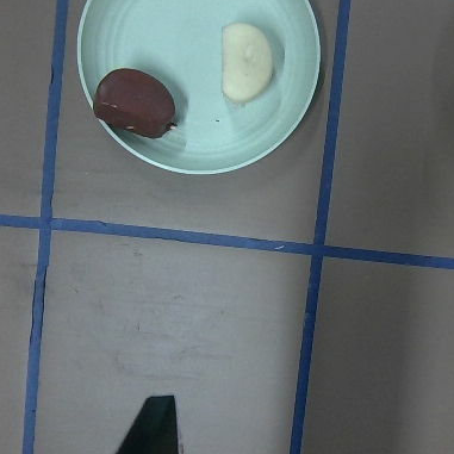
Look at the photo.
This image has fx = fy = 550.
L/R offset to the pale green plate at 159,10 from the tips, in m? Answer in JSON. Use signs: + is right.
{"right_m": -0.13}
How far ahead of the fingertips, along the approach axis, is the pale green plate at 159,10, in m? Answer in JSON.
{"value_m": 0.33}
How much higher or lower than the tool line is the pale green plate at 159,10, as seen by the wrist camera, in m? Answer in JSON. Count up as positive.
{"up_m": 0.19}
